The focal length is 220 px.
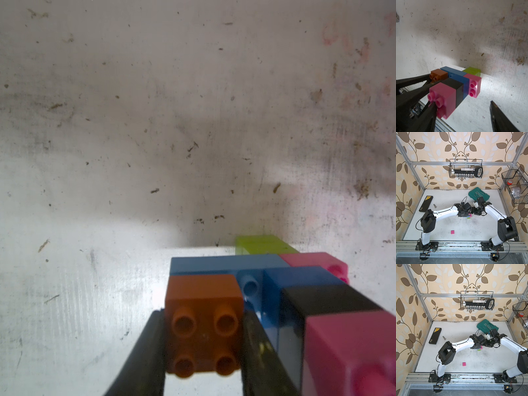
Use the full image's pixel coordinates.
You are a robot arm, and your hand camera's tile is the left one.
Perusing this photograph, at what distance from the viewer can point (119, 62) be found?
0.489 ft

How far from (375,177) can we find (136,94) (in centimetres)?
19.2

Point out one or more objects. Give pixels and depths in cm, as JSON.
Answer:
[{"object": "orange brick", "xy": [203, 329], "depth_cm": 8.6}]

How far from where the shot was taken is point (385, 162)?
0.172 meters

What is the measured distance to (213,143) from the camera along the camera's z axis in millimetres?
160

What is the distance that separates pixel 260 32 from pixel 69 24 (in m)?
0.128

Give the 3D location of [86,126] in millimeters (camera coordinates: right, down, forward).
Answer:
(-75, -45, 152)

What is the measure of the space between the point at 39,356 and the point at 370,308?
21.4 cm

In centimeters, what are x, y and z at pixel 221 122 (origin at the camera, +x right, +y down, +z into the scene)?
(1.7, -5.1, 15.9)

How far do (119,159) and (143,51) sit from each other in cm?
7.0

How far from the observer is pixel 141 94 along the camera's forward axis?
152 mm

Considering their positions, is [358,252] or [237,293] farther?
[358,252]

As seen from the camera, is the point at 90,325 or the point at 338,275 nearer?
the point at 338,275

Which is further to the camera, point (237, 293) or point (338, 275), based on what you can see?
point (338, 275)

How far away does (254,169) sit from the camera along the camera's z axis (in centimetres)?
16.4

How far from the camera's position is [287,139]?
0.164m

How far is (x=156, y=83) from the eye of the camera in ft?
0.500

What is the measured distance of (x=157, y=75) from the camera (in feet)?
0.498
